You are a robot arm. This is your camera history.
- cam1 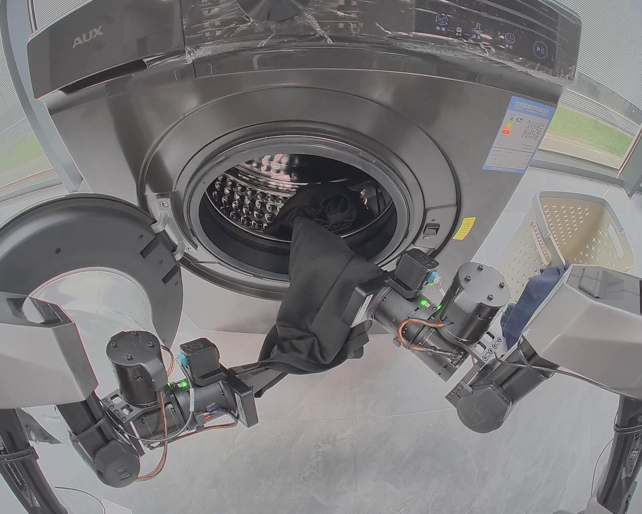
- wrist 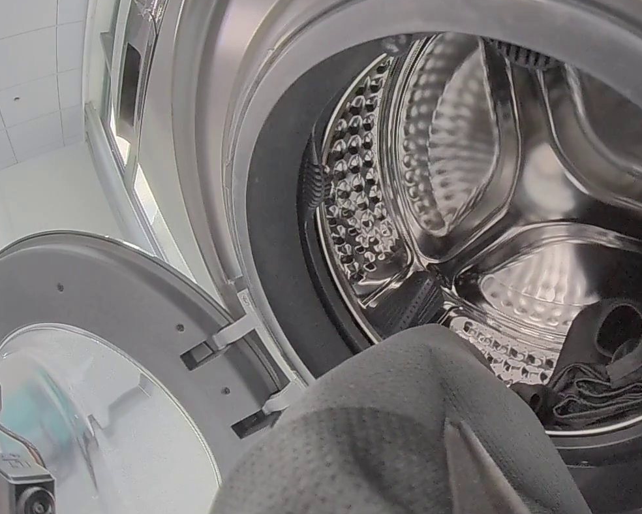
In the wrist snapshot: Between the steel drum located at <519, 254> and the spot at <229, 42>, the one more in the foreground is the spot at <229, 42>.
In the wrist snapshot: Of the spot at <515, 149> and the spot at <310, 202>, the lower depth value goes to the spot at <310, 202>.
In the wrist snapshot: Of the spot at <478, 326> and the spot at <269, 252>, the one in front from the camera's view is the spot at <269, 252>.
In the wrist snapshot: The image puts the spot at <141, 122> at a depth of 0.312 m.
